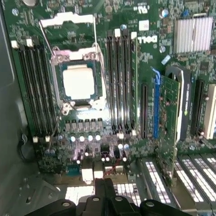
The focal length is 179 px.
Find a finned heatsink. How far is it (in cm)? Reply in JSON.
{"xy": [192, 33], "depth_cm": 22.7}
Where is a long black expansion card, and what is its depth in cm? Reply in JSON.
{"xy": [170, 103], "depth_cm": 21.8}
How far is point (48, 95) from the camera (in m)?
0.268
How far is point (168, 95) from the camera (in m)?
0.221
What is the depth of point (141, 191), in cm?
26.3
